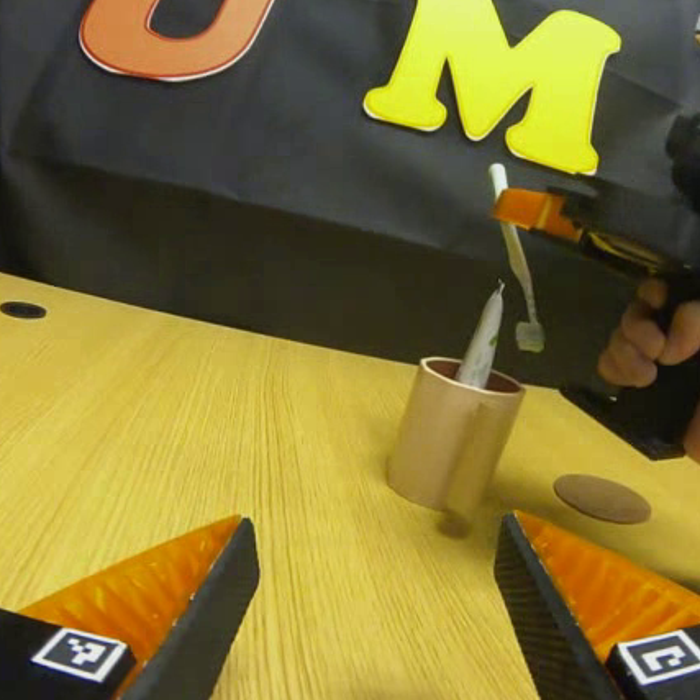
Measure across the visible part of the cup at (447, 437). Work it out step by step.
True size ≈ 6.7 cm
Edge pixels: (401, 421), (499, 455)
Size in the image = √((499 - 401)² + (455 - 421)²) = 104 px
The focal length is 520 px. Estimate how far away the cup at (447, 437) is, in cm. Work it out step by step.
Depth = focal length × true size / size in the image = 520 × 6.7 / 104 = 33.5 cm
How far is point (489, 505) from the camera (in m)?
0.344
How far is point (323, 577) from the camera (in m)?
0.225
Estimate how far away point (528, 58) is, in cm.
67.2
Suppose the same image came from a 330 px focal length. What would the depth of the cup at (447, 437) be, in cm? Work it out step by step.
Depth = focal length × true size / size in the image = 330 × 6.7 / 104 = 21.3 cm
